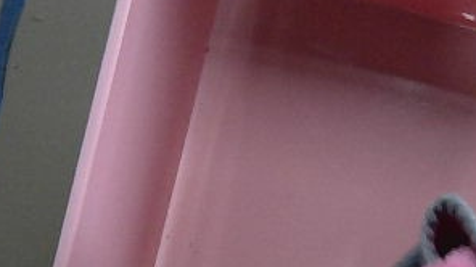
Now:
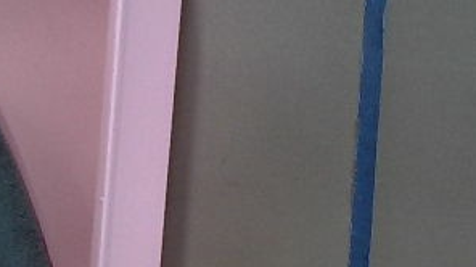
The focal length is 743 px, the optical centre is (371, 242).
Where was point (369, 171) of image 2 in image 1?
out of view
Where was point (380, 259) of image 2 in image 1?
out of view
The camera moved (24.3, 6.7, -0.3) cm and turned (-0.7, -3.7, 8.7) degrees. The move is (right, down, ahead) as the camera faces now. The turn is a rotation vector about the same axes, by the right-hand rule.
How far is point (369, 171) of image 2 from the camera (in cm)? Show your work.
In image 1: out of view, so can't triangulate
Depth by eye: about 35.5 cm
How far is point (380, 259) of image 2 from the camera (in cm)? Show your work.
In image 1: out of view, so can't triangulate
Depth by eye: about 35.7 cm
